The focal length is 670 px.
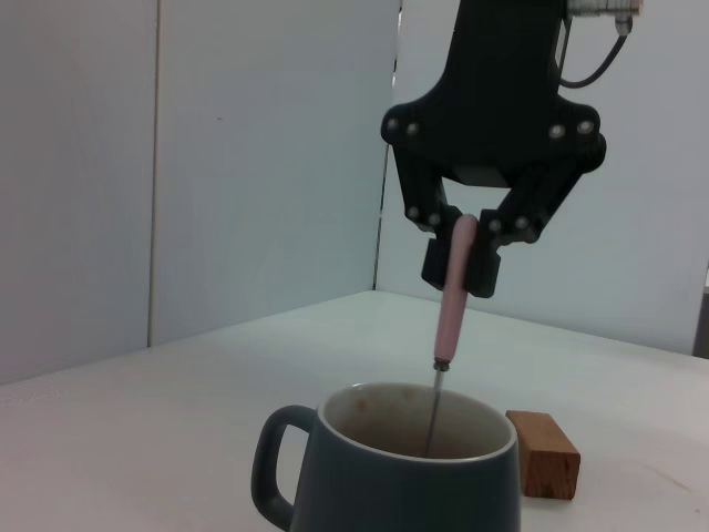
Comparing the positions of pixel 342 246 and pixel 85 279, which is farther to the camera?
pixel 342 246

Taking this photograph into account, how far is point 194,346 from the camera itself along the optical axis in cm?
63.0

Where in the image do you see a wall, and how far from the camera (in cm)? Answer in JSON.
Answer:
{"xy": [222, 166], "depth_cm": 65.2}

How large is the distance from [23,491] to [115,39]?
0.338 meters

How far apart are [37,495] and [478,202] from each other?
0.662 m

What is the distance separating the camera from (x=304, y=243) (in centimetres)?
79.9

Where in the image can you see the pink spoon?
(449,297)

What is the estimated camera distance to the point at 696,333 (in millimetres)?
768

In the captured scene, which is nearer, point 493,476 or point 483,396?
point 493,476

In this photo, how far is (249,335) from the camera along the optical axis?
681mm

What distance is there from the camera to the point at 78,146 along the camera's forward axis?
0.512 meters

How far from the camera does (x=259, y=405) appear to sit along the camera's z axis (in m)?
0.503

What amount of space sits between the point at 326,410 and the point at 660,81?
0.668 metres

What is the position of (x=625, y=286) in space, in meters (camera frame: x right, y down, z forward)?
(0.328, 0.021, 0.802)

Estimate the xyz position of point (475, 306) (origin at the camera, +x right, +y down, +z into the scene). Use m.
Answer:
(0.172, 0.051, 0.903)

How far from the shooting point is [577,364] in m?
0.684

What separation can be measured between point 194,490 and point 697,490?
30.8 centimetres

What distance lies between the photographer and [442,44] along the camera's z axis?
0.894 metres

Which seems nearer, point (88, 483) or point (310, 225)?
point (88, 483)
